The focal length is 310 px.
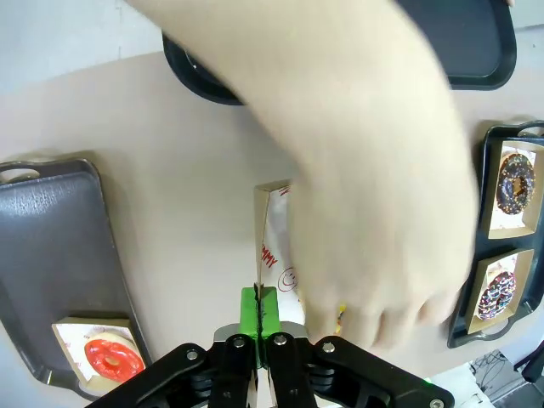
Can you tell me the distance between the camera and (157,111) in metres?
0.318

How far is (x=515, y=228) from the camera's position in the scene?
1.270 ft

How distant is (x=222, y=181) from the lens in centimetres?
34.8

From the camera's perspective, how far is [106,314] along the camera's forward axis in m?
0.382

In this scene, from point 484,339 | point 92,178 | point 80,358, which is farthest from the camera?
point 484,339

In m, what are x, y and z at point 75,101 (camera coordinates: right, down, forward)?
(-0.226, -0.129, 0.301)

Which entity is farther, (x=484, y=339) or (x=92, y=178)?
(x=484, y=339)

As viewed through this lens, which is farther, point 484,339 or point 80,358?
point 484,339

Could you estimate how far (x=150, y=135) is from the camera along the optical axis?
324 mm

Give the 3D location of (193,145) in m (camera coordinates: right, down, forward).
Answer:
(-0.082, -0.072, 0.333)

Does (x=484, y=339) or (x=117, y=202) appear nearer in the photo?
(x=117, y=202)

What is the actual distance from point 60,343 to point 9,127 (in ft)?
1.041

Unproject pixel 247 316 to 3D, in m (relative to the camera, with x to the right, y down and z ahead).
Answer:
(-0.008, 0.045, 0.125)

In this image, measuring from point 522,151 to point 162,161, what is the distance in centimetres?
50.8

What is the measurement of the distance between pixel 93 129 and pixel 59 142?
52mm

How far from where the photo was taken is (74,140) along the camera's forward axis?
1.029ft

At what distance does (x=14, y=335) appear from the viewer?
37.9 centimetres

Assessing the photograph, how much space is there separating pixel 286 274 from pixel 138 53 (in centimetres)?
29.2

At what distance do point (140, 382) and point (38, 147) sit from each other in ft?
1.185

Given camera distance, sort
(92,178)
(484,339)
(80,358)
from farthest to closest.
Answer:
(484,339)
(80,358)
(92,178)

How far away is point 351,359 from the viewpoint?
0.309 feet

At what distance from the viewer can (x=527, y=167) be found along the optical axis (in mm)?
352

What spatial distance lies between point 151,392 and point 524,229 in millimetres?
561
